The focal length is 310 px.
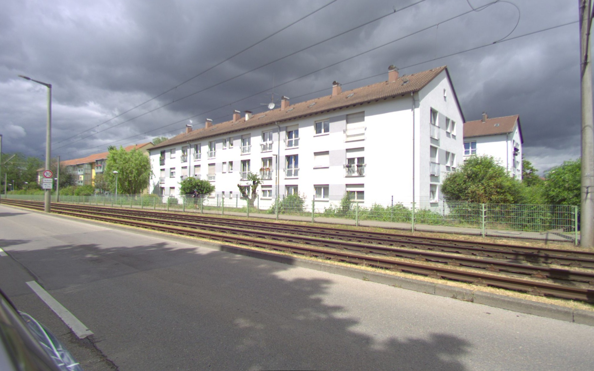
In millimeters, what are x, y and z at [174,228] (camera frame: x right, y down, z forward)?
(-5457, 1989, 14267)

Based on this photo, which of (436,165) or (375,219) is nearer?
(375,219)

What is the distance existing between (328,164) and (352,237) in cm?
1584

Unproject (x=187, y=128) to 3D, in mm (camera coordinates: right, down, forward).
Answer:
(-17720, -9231, 51987)

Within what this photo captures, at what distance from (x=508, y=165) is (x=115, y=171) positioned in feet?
144

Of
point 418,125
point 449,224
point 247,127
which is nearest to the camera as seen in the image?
point 449,224

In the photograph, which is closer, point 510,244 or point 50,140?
point 510,244

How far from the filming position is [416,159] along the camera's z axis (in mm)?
20906

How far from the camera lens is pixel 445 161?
81.7 feet

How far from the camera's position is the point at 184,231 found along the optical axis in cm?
1209

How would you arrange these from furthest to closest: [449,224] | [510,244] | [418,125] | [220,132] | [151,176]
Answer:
[151,176], [220,132], [418,125], [449,224], [510,244]

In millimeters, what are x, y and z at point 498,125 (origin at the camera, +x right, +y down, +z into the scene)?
(30491, -8452, 45569)

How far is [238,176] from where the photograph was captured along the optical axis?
3425 cm

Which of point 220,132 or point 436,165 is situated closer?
point 436,165

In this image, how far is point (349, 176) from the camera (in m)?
24.5

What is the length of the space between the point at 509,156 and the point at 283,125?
33.8 metres

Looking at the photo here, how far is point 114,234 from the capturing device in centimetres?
1109

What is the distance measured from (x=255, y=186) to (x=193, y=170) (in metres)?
17.1

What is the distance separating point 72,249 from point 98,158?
7986cm

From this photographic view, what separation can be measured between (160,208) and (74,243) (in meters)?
23.7

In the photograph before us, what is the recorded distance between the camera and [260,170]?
31.4 meters

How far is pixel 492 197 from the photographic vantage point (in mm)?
13678

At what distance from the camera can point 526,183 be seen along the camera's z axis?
14876mm
